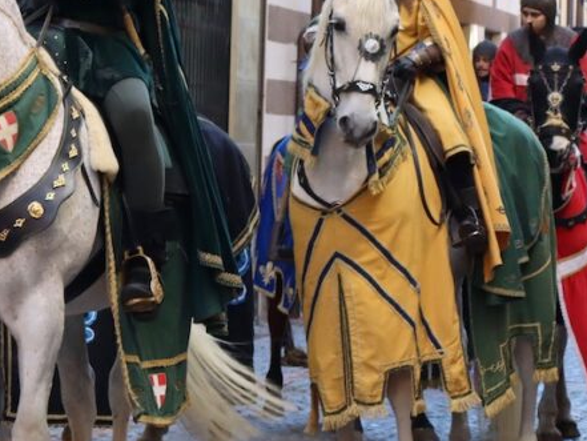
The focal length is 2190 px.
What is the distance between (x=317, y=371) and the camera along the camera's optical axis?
8.85 meters

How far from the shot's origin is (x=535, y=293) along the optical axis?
10.2 metres

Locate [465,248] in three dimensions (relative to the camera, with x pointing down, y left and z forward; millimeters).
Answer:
(120, -738, 9451)

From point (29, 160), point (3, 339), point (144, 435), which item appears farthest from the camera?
point (144, 435)

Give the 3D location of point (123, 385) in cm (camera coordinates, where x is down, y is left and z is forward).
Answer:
(61, 63, 807)

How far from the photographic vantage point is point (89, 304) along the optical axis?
7711mm

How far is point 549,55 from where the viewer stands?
481 inches

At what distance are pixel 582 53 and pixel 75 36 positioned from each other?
5.25m

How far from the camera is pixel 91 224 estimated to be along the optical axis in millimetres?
7262

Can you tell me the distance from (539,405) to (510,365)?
6.51 ft

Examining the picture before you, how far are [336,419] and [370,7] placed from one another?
1647mm

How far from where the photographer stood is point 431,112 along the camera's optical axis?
9.26 metres

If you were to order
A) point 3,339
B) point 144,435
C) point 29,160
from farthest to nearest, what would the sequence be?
point 144,435, point 3,339, point 29,160

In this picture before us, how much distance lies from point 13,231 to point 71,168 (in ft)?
1.14

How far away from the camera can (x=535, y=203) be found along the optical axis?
10.2 metres

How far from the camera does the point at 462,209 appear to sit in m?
9.29

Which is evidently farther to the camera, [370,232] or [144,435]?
[144,435]

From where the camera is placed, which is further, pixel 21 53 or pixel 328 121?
pixel 328 121

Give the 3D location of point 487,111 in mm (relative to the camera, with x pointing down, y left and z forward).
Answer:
(-510, -907, 10243)

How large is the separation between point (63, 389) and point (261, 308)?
37.4 ft

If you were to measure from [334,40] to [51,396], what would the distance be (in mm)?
1925

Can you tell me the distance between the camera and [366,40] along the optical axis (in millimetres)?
8415

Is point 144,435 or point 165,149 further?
point 144,435
